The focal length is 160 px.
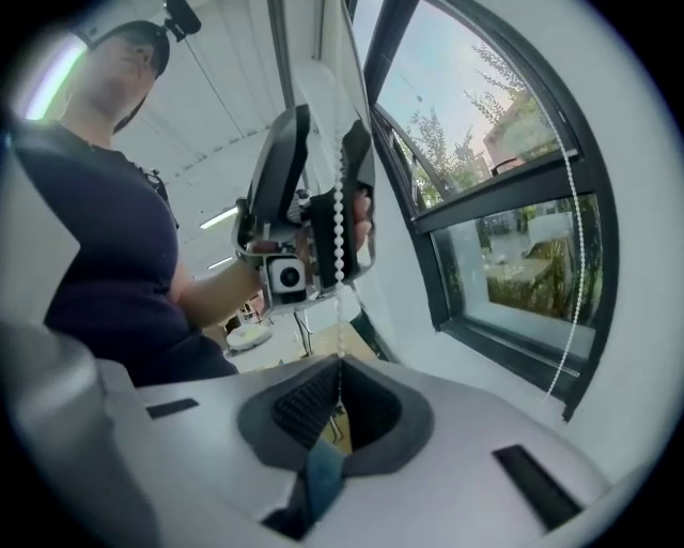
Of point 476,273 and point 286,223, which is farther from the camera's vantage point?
point 476,273

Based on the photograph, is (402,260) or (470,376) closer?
(470,376)

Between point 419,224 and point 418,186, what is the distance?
0.732 feet

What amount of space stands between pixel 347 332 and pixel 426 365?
1.716ft

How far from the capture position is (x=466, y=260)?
83.5 centimetres

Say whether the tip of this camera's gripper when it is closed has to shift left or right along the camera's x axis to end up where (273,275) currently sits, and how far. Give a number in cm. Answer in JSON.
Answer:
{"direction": "left", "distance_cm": 5.5}

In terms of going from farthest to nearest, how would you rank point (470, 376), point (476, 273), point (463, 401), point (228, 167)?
point (228, 167) → point (476, 273) → point (470, 376) → point (463, 401)

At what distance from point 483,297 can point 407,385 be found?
121.7 centimetres

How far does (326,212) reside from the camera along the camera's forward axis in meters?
0.138

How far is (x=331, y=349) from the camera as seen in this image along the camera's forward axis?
0.877 meters

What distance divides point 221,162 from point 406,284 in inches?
104.58

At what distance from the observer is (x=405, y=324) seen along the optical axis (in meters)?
0.821

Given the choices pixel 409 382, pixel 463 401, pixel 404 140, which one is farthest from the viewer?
pixel 404 140

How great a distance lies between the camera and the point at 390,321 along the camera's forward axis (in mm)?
807

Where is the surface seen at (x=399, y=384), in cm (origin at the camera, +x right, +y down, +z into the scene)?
(2.5, 5.0, 6.3)

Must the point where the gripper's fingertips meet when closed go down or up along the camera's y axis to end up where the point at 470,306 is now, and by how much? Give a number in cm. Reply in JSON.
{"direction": "down", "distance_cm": 14.5}

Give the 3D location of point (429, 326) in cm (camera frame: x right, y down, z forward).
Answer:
(48.9, 29.4, 84.2)

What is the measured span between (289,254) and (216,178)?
2960 mm

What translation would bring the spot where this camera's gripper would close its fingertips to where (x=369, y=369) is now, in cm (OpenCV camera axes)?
(2.1, -0.1, -2.5)

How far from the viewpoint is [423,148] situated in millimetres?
661

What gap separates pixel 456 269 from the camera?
841 mm

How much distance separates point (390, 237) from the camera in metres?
0.773

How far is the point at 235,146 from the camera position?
59.06 inches

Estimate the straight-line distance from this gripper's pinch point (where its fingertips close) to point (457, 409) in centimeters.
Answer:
8.1

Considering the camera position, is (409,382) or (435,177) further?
(435,177)

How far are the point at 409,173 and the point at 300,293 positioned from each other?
904 mm

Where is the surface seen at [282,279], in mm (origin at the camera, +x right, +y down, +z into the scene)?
(-55, 4, 139)
